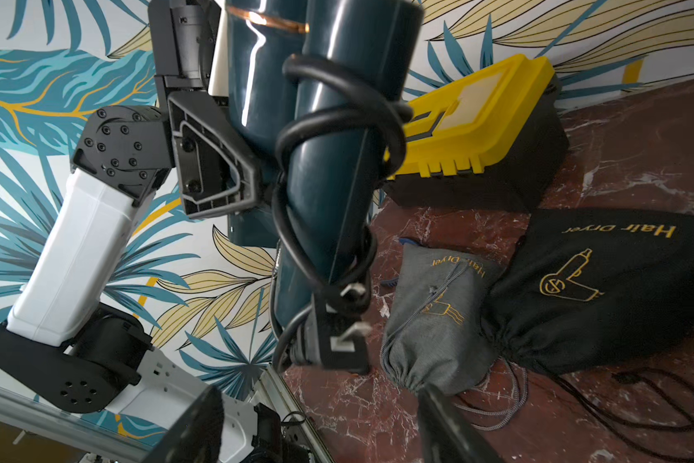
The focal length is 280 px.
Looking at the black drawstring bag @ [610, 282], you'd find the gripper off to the left in this shot.
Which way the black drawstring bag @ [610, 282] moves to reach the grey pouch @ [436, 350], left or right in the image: left.
